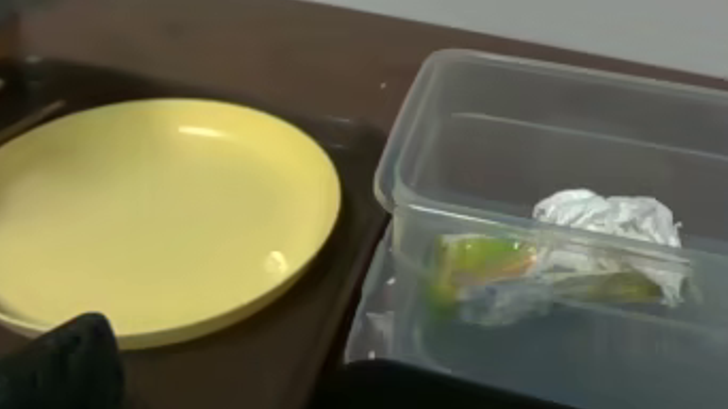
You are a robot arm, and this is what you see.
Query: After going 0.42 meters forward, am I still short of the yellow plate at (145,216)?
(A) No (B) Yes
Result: A
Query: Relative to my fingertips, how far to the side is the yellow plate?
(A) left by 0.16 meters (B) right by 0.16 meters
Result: A
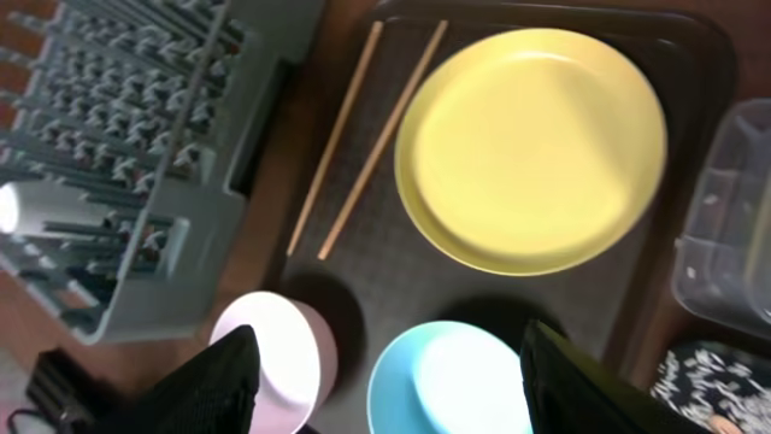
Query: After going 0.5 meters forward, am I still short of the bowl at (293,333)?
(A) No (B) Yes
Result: A
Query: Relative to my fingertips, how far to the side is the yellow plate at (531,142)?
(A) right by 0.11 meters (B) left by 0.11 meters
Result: A
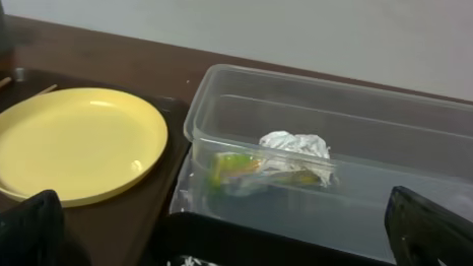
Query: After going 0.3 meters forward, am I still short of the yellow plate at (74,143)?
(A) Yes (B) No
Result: B
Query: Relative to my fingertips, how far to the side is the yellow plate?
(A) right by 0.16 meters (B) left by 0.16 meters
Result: B
